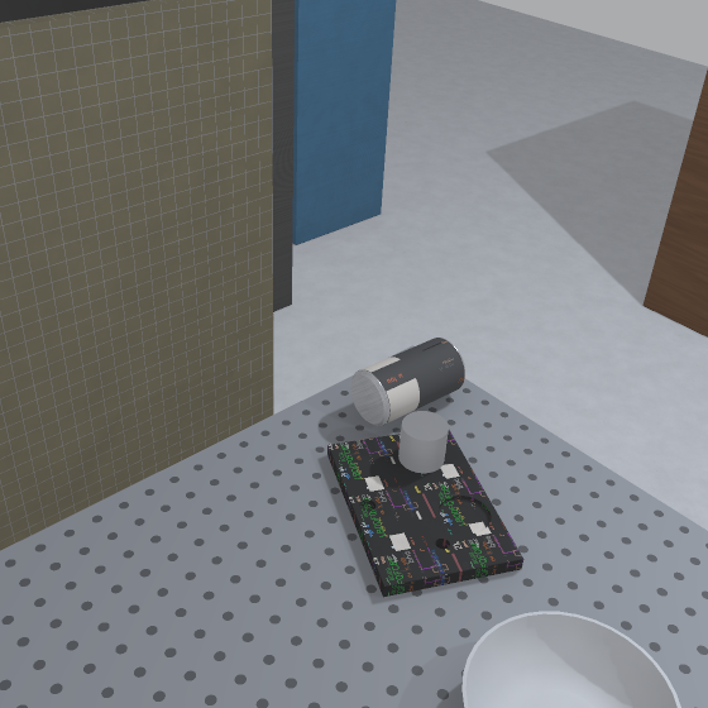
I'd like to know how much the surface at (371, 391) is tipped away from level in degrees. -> 89
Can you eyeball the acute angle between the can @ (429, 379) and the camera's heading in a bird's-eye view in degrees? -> 50
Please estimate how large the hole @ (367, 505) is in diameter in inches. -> 0.6
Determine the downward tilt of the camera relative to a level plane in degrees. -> 35
